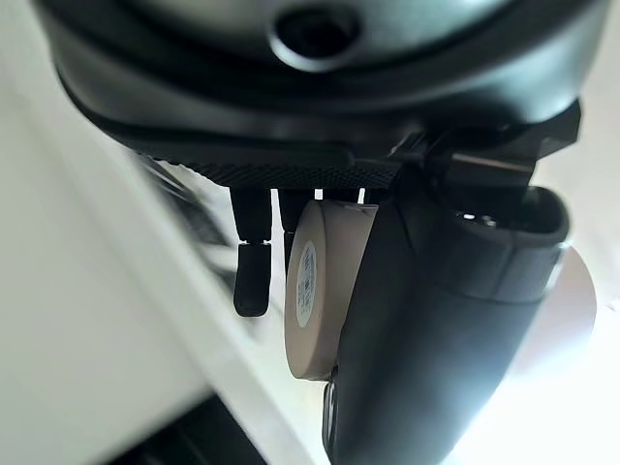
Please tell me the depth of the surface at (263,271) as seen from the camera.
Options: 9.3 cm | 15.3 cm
15.3 cm
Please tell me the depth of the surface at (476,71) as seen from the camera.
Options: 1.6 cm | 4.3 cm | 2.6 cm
4.3 cm
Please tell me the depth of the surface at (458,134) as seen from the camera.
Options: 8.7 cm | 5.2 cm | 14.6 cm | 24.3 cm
5.2 cm
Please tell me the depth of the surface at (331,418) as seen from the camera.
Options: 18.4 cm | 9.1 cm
9.1 cm
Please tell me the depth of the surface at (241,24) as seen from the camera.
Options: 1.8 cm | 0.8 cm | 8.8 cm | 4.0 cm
4.0 cm
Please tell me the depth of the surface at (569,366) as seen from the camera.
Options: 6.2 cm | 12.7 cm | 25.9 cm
12.7 cm
